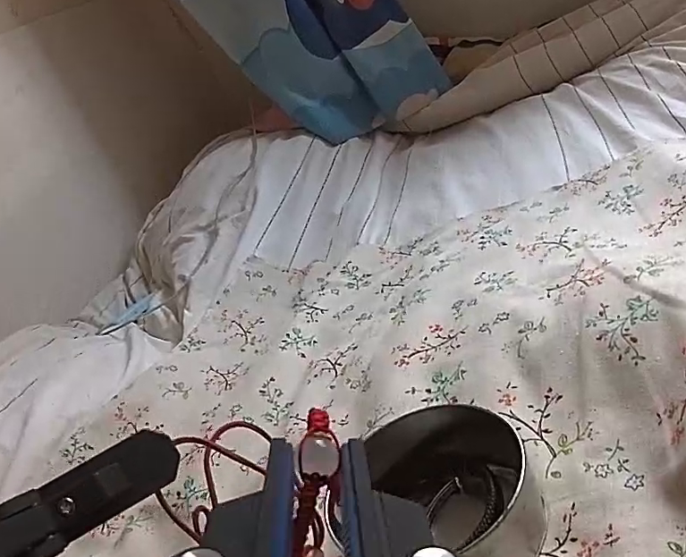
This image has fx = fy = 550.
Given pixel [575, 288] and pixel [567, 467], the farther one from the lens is pixel [575, 288].
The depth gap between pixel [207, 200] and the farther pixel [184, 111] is 344 mm.
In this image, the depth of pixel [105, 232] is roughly 977 mm.
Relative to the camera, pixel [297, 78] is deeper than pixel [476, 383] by 617 mm.
